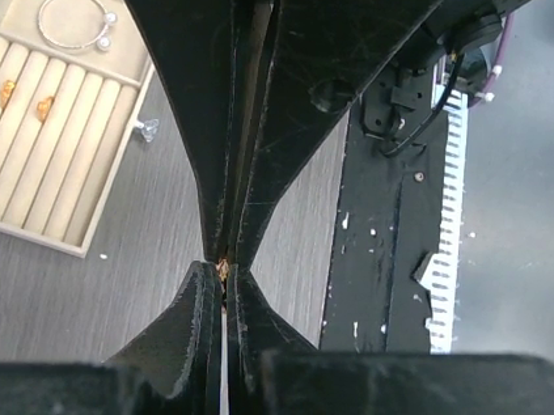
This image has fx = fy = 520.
The camera is separated from the spot at pixel [538, 304] by 52.7 centimetres.
The camera is separated from the spot at pixel [118, 64] by 42.0 centimetres.
The camera is separated from the beige tray at [76, 169] by 38.3 centimetres.
The camera is separated from the spot at pixel [119, 253] by 39.8 centimetres.
The camera is separated from the spot at pixel [504, 339] by 50.5 centimetres.
The camera is separated from the spot at pixel [68, 123] by 38.8 centimetres.
The scene depth at the spot at pixel [307, 296] is 44.5 centimetres.
